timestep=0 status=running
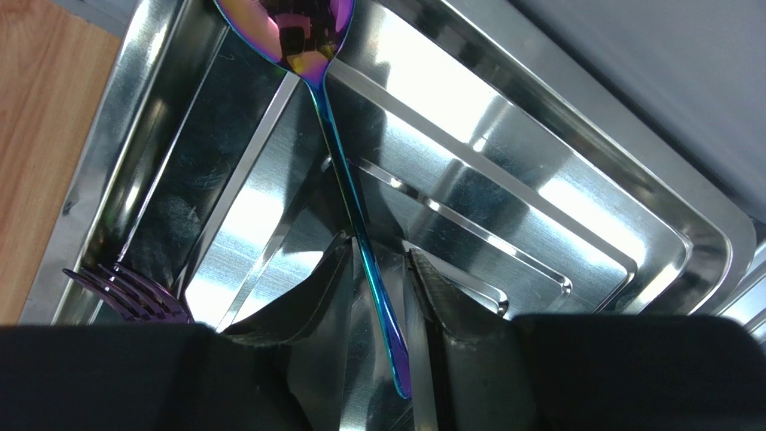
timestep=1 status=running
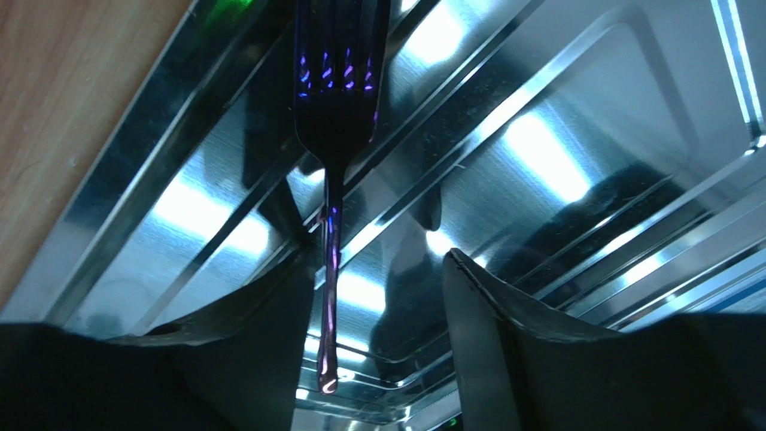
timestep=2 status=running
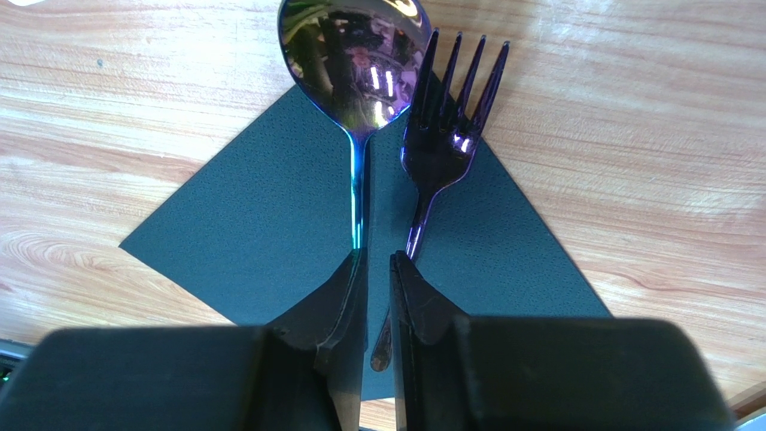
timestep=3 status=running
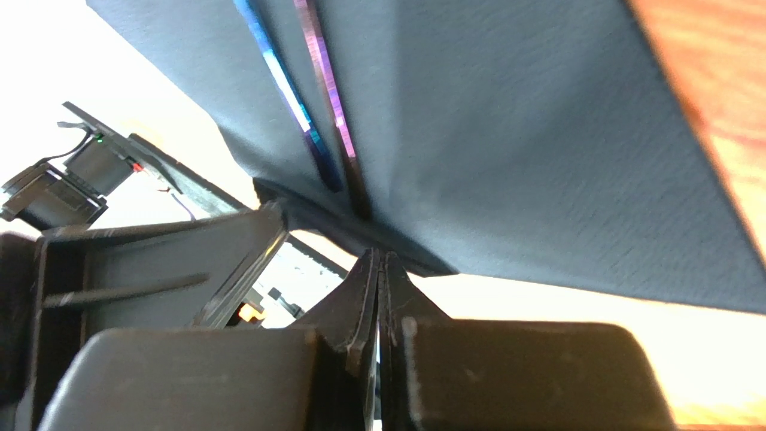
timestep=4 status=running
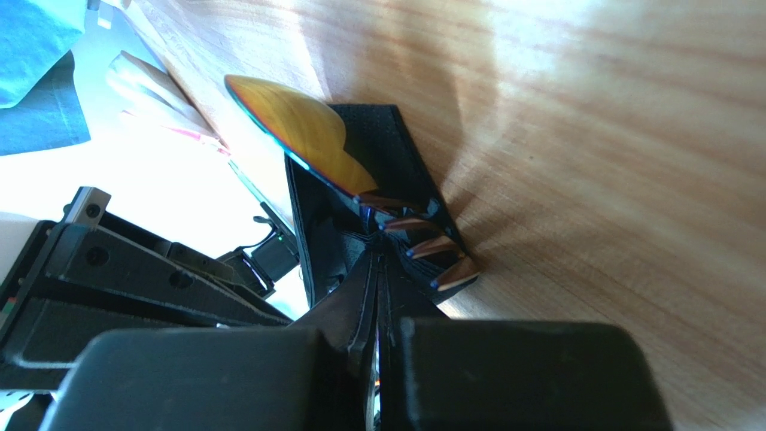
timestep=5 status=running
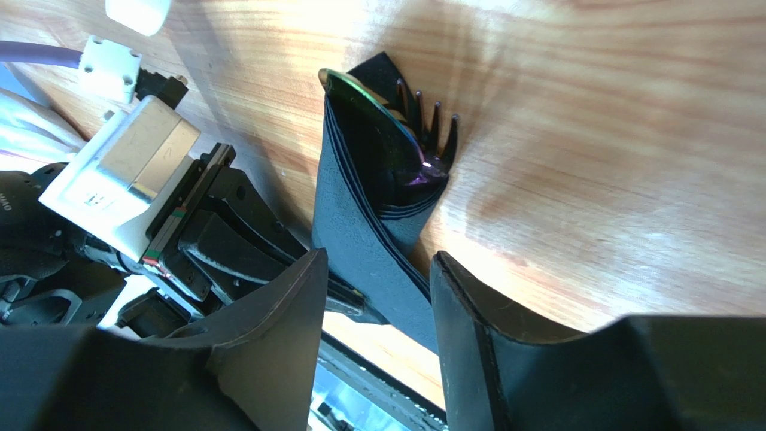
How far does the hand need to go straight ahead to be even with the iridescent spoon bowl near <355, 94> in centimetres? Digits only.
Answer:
2
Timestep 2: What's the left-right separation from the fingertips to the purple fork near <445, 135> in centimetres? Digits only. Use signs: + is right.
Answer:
+2
